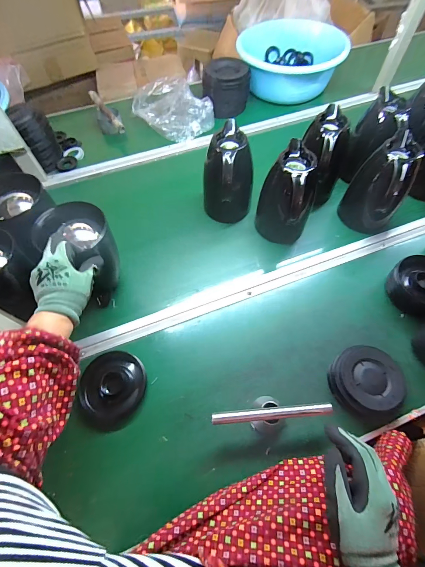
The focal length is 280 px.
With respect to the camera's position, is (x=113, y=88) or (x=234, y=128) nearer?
(x=234, y=128)

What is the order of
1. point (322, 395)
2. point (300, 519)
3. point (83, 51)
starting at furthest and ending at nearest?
point (83, 51)
point (322, 395)
point (300, 519)

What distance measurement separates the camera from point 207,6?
6.841 ft

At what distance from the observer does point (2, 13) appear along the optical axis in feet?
3.492

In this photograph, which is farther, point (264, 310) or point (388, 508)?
point (264, 310)

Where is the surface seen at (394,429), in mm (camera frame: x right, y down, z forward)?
(330, 263, 503)

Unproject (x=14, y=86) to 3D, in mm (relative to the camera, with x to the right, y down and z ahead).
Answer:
(-805, -801, 1136)

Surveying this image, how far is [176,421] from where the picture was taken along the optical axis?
20.29 inches

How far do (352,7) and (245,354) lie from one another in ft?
8.283

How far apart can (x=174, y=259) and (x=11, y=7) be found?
1.260 metres

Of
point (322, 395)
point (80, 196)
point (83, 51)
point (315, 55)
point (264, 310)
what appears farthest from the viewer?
point (83, 51)

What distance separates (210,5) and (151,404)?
2.758 m

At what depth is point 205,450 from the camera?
1.617 feet

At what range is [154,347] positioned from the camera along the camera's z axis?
0.586 metres

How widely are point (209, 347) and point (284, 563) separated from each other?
0.335m

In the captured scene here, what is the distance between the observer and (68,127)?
0.916 meters

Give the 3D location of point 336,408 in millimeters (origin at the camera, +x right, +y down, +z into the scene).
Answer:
(231, 233, 519)

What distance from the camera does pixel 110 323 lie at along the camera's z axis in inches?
25.26

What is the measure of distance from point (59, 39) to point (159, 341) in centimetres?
146.1

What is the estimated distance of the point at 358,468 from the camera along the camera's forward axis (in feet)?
1.071

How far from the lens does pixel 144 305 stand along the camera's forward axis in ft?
2.141

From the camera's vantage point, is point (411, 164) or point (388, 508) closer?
point (388, 508)

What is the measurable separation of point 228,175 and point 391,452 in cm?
56.3
